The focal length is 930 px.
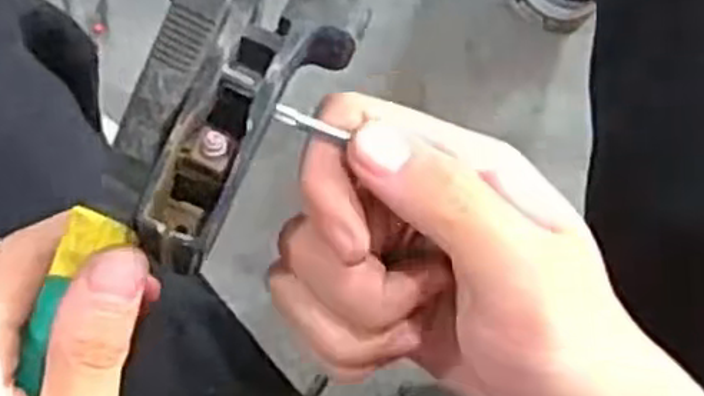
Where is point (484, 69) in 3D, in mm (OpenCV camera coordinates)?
(115, -112, 825)

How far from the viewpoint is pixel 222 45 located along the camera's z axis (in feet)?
0.722

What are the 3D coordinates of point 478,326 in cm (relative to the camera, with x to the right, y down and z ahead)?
(3.2, 3.2, 23.4)

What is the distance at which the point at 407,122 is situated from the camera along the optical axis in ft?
0.784

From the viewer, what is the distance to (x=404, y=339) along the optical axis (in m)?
0.253

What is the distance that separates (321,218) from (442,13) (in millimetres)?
631

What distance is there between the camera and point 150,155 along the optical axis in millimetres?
222

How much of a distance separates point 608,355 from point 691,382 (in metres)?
0.043

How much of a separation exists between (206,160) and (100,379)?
0.060 metres

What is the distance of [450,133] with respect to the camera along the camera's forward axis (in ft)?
0.799

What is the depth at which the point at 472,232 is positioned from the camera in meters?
0.222

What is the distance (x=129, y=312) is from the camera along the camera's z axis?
0.228m

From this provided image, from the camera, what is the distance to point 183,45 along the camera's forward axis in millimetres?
217

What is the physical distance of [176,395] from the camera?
14.96 inches

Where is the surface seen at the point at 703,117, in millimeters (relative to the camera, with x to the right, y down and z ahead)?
(143, -32, 388)

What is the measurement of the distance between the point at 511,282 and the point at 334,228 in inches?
1.76

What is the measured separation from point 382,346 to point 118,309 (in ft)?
0.234
